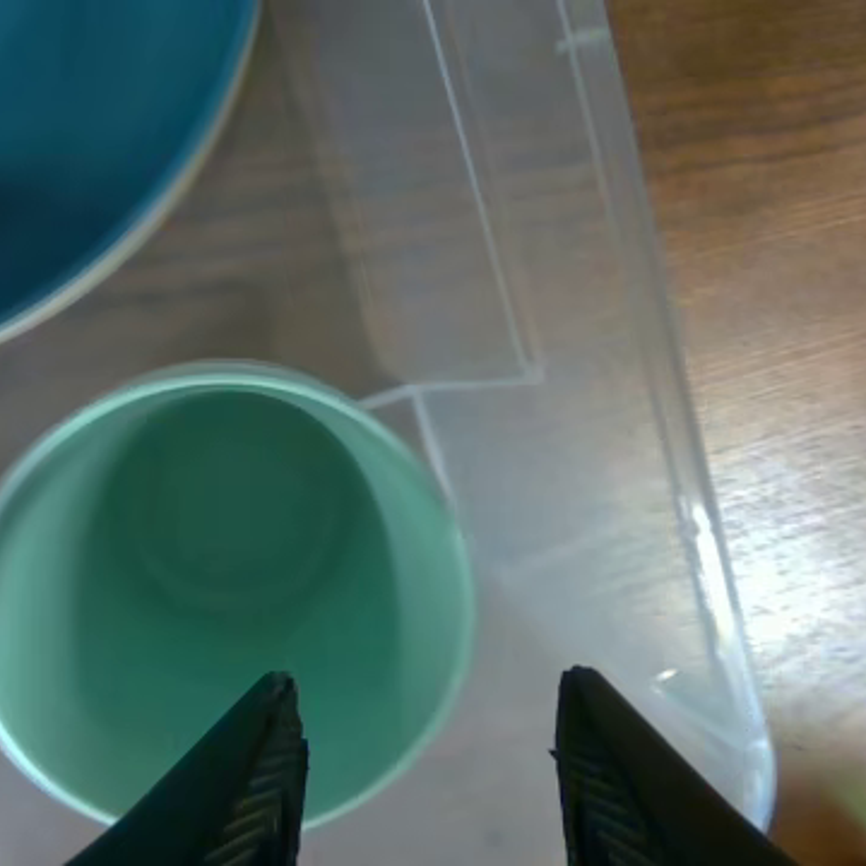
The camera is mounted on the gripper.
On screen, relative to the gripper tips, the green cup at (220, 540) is higher.
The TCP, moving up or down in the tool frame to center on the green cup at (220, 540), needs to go 4.9 cm down.
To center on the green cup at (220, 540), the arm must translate left.
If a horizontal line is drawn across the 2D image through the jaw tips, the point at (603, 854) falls below it.
